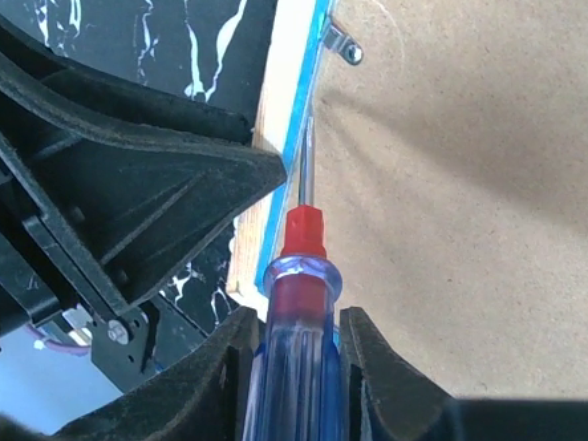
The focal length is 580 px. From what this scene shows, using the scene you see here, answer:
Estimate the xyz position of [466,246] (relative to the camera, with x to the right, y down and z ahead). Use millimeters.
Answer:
(61, 9, 199)

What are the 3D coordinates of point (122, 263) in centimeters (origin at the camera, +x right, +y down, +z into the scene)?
(-5.9, 1.5, 20.4)

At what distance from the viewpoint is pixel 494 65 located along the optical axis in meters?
0.170

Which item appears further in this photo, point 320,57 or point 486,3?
point 320,57

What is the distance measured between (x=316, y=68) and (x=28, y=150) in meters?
0.099

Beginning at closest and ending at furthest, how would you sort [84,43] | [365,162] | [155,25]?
[365,162] → [155,25] → [84,43]

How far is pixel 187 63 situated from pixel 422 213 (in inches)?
5.15

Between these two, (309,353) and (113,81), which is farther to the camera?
(113,81)

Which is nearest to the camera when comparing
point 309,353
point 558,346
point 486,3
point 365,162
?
point 309,353

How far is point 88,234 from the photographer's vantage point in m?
0.192

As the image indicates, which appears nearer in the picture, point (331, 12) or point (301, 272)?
point (301, 272)

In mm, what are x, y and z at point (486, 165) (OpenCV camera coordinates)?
(62, -18, 183)

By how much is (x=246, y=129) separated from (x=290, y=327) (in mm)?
124

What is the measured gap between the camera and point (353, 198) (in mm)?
222

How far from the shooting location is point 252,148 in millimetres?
219

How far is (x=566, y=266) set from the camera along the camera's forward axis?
0.178m

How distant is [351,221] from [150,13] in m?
0.134

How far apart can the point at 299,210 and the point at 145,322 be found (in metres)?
0.242

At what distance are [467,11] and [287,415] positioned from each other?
126 mm

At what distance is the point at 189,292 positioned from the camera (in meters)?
0.335

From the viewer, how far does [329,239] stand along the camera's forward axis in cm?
23.8

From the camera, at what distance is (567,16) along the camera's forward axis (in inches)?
6.03

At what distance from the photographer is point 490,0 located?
164 mm
